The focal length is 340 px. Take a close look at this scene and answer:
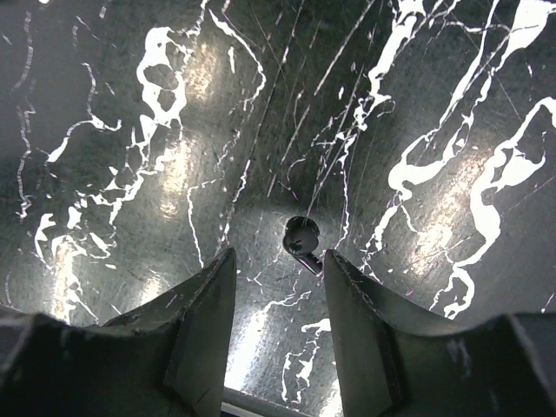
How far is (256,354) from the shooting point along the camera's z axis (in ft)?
0.72

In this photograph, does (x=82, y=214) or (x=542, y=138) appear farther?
(x=82, y=214)

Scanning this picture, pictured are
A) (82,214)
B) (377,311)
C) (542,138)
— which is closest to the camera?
(377,311)

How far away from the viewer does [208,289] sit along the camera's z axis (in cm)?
9.7

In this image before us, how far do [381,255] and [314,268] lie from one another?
1.46 inches

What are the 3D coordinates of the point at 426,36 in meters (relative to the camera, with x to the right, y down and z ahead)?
(0.061, -0.074, 0.142)

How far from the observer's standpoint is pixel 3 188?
19.4cm

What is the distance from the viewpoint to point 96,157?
18.0 centimetres

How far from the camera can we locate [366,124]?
0.16 m

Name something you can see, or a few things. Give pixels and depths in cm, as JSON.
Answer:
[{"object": "black white-veined marble table", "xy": [131, 130], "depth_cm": 17.3}]

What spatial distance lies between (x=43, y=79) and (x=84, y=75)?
0.02m

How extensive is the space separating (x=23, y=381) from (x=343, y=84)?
151 millimetres

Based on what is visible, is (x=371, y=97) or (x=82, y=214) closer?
(x=371, y=97)

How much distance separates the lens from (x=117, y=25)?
154 mm

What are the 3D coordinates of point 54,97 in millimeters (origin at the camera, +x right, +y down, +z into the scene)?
(-115, -58, 171)

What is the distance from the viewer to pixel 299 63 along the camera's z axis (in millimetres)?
152

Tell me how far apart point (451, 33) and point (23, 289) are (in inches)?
11.18

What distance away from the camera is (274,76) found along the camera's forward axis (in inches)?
6.10
